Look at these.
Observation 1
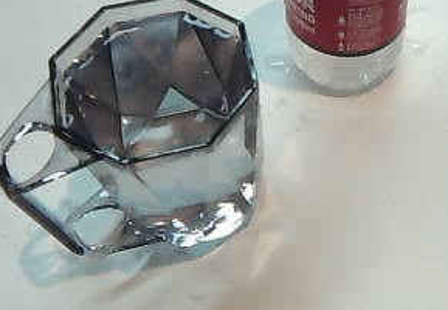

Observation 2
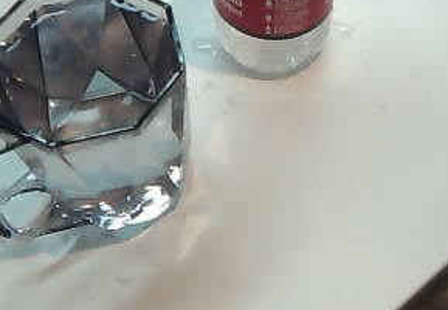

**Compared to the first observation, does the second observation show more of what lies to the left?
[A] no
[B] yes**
[A] no

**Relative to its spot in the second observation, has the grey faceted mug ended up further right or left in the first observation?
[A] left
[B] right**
[B] right

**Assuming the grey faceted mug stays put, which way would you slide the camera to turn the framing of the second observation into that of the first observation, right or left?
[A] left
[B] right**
[A] left

